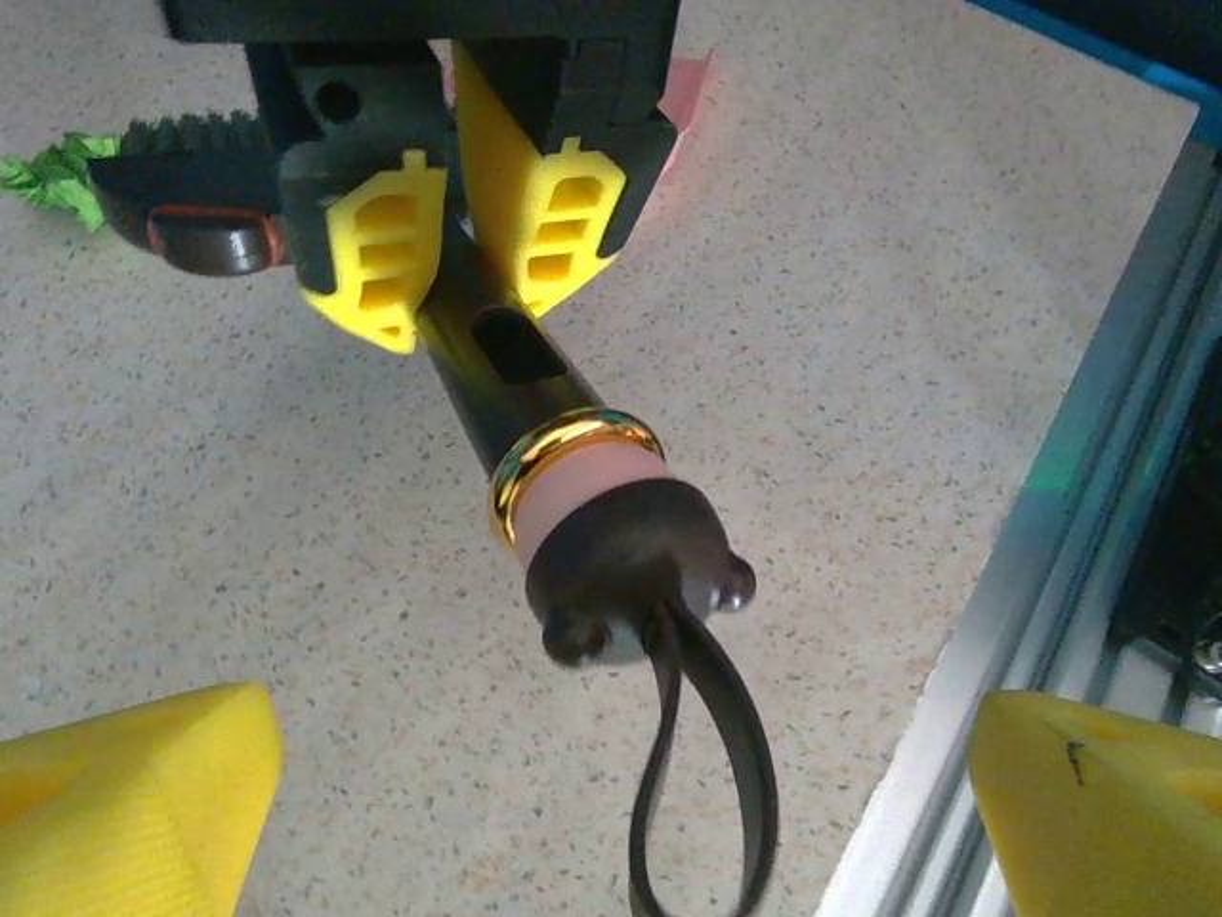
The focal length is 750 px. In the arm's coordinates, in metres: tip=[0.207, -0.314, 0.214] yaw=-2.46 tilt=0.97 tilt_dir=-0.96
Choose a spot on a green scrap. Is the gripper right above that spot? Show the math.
Green scrap: pixel (52, 180)
Going straight down, the gripper lands at: (568, 809)
Error right in the image ≈ -0.249 m
Error up in the image ≈ 0.258 m
Image right, in the arm's axes = (cos(yaw), sin(yaw)) = (cos(-2.46), sin(-2.46)) = (-0.777, -0.630)
Image up, in the arm's axes = (-sin(yaw), cos(yaw)) = (0.630, -0.777)
Move = error right × image right + error up × image up = -0.249 × (-0.777, -0.630) + 0.258 × (0.630, -0.777) = (0.356, -0.044) m
Target = tip + move = (0.207, -0.314) + (0.356, -0.044) = (0.563, -0.358) m
Distance to move = √(0.356² + (-0.044)²) = 0.359 m
Lined up (within 0.02 m)? 0.359 ≥ 0.02, so no
